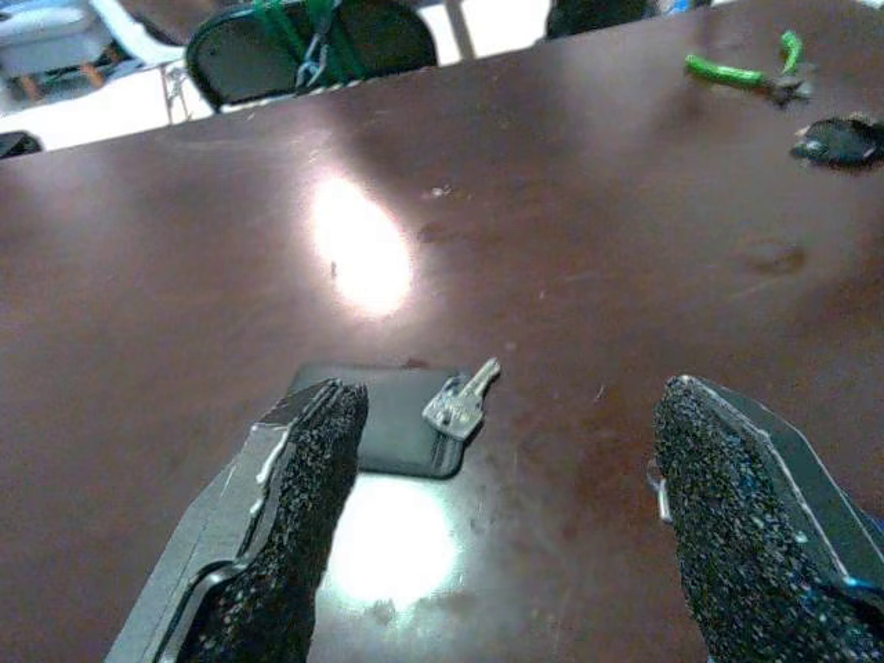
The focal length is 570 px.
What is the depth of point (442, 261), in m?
0.384
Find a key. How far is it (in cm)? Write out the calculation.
Position in the image: (452, 413)
Edge pixels: (449, 380), (481, 407)
Size in the image = √((481 − 449)² + (407 − 380)²) = 42 px
True size ≈ 2.2 cm
Distance from the camera = focal length × true size / size in the image = 570 × 2.2 / 42 = 29.9 cm
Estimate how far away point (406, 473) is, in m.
0.271
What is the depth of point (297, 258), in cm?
41.1
